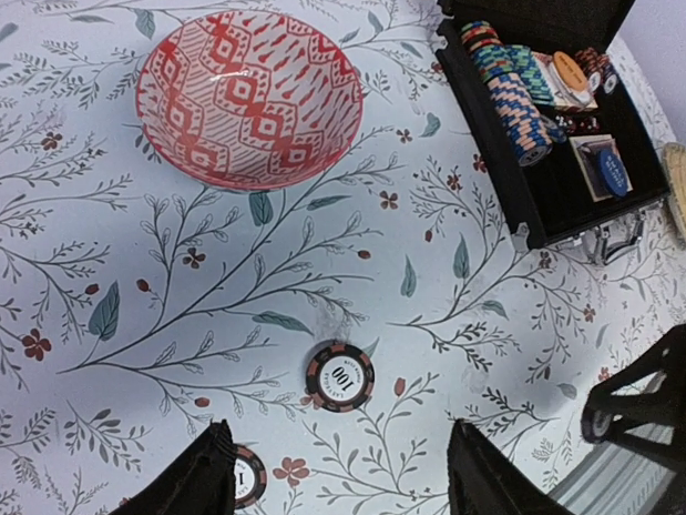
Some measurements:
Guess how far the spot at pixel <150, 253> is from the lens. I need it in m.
roughly 0.194 m
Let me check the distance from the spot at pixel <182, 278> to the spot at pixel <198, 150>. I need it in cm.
roughly 7.3 cm
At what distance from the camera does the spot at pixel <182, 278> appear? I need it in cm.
roughly 19.7 cm
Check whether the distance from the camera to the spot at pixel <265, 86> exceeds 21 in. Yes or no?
no
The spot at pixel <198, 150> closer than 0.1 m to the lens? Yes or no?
no
